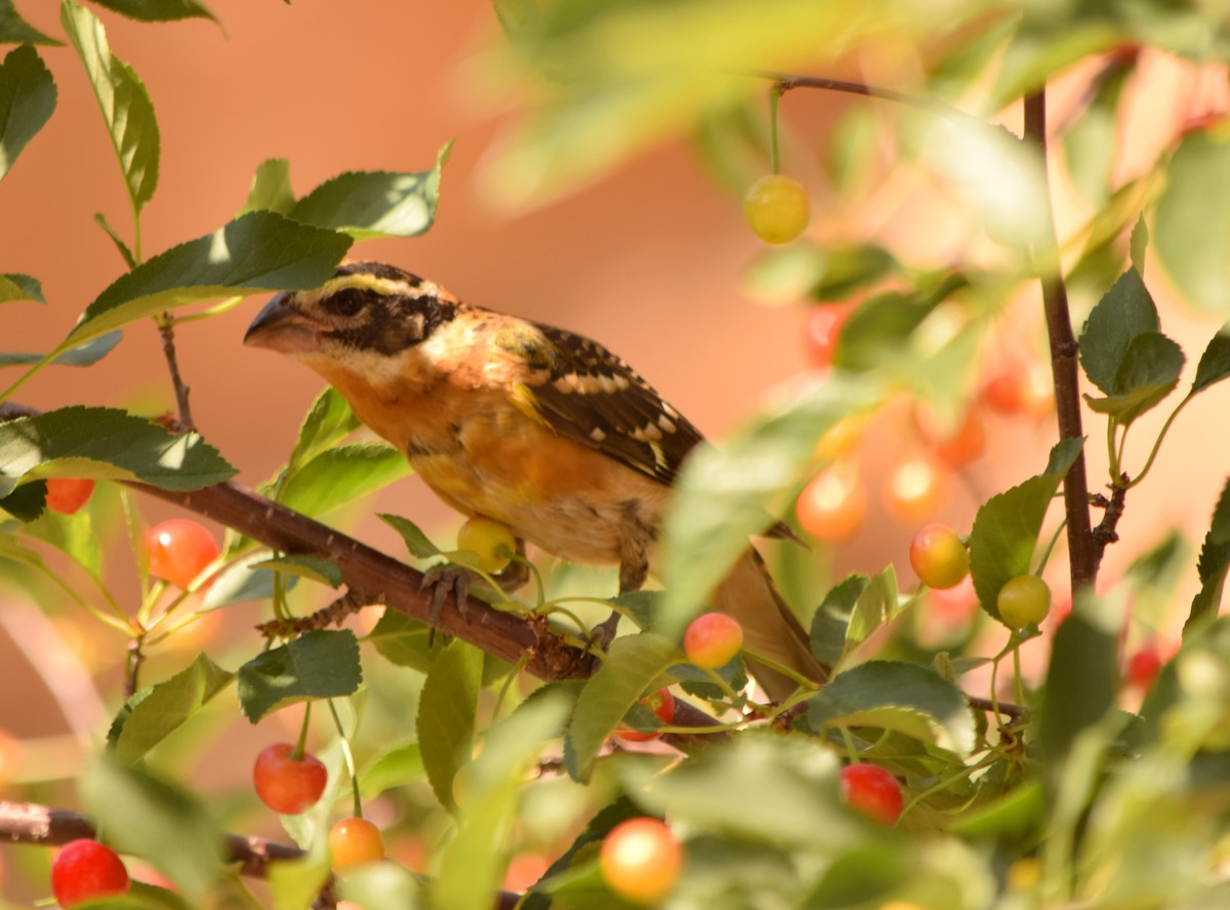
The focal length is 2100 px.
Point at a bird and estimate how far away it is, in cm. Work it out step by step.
Pixel: (519, 429)
Edges: (288, 291), (824, 670)
Size in pixels = sqrt((824 - 288)**2 + (670 - 291)**2) = 656 px
Physical size ~ 19.4 cm
Depth = focal length * physical size / size in pixels = 2100 * 19.4 / 656 = 62.1 cm
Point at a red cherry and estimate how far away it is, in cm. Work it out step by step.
Pixel: (288, 779)
Edges: (256, 763), (320, 794)
Size in pixels = sqrt((320 - 256)**2 + (794 - 763)**2) = 71 px
Physical size ~ 1.5 cm
Depth = focal length * physical size / size in pixels = 2100 * 1.5 / 71 = 44.4 cm
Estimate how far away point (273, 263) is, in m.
0.403
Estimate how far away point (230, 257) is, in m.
0.403
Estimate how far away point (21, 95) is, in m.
0.428
